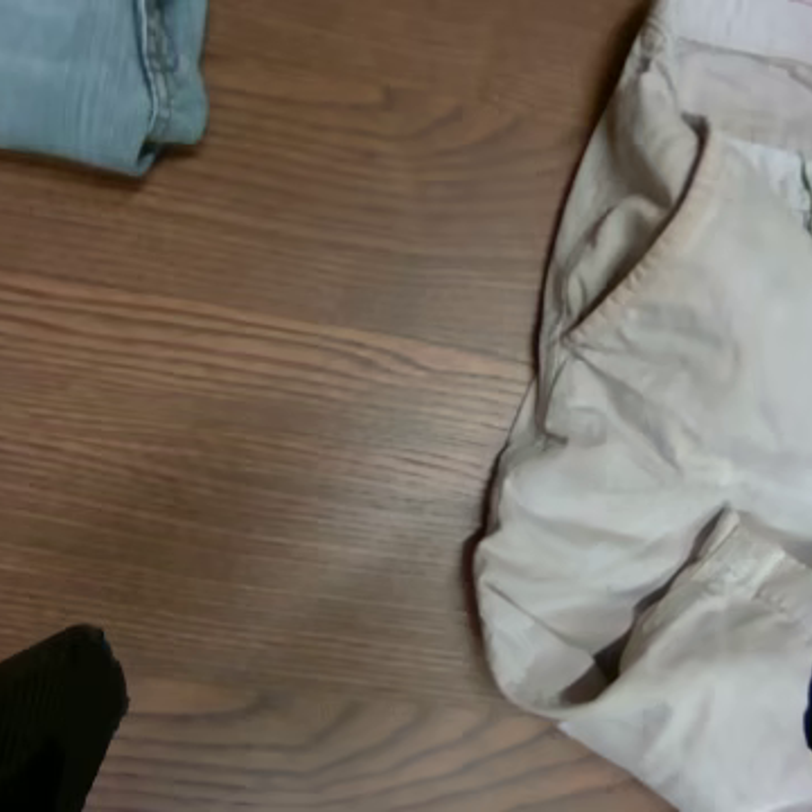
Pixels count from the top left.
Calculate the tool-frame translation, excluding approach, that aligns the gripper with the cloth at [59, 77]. 16.0 centimetres left, 6.3 centimetres up
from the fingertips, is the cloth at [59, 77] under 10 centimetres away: No
